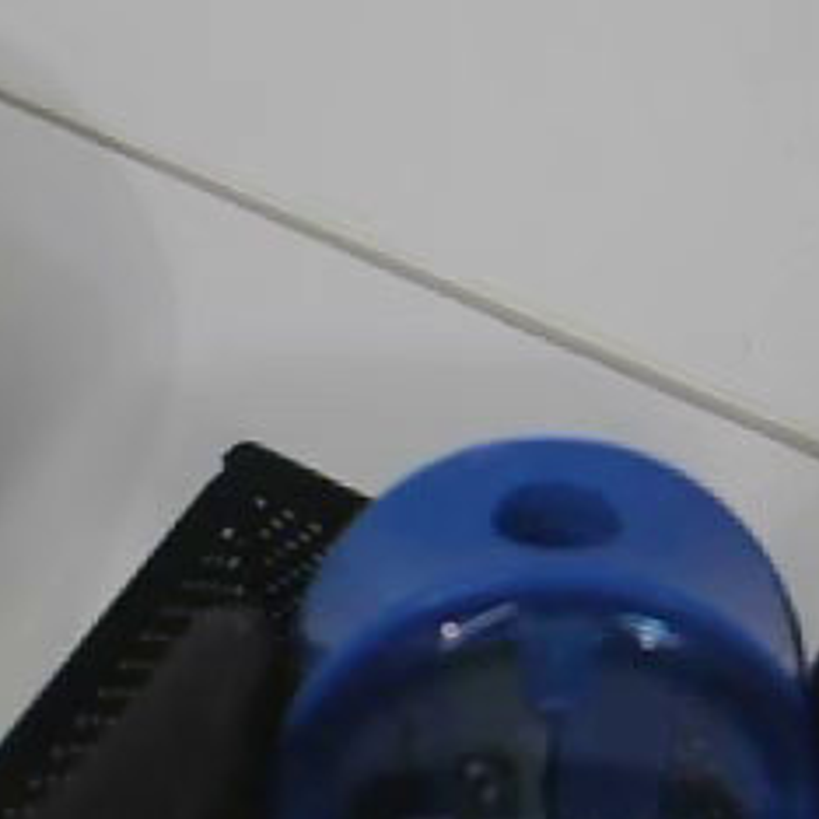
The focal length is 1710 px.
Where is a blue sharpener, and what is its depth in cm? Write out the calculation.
Position in the image: (547, 733)
Endpoints: (282, 732), (817, 752)
Size in the image = √((817 - 282)² + (752 - 732)²) = 535 px
Real size ≈ 3.1 cm
Distance = focal length × real size / size in the image = 1710 × 3.1 / 535 = 9.9 cm
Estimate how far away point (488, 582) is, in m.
0.10
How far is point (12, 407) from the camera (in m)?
0.30
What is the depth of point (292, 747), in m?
0.10
